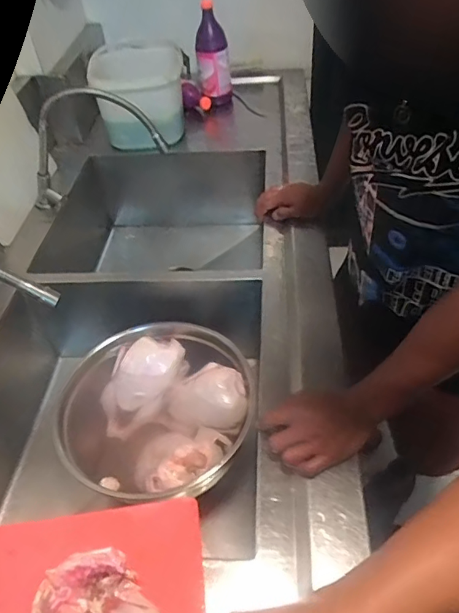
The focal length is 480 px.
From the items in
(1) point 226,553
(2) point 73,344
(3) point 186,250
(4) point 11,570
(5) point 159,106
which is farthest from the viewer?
(3) point 186,250

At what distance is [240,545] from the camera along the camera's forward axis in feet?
2.463

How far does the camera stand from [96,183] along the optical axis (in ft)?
4.186

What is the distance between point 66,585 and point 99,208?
1.053m

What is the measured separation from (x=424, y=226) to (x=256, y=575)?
405 millimetres

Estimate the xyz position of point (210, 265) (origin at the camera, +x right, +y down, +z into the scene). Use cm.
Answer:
(-5.0, -10.6, 124.1)

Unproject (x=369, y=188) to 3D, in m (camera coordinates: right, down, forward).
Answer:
(0.165, -0.138, 0.564)

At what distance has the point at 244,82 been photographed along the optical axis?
1.375m

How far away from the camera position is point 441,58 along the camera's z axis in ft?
1.490

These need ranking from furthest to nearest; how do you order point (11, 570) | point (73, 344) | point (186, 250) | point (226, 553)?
1. point (186, 250)
2. point (73, 344)
3. point (226, 553)
4. point (11, 570)

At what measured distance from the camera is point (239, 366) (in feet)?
2.632

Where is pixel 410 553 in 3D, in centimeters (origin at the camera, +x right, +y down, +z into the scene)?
(12.3, 16.8, 32.6)

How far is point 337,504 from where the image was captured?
54.5cm

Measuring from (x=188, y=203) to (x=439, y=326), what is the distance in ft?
3.132

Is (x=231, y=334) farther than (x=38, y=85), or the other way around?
(x=38, y=85)

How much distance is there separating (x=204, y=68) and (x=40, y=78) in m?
0.429

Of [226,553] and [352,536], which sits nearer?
[352,536]

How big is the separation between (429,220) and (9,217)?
766 mm

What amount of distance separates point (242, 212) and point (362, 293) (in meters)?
0.659

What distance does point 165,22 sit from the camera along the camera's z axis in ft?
4.637

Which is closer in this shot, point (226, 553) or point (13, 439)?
point (226, 553)

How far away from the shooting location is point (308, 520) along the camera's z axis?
0.532 m

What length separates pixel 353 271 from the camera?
733 mm
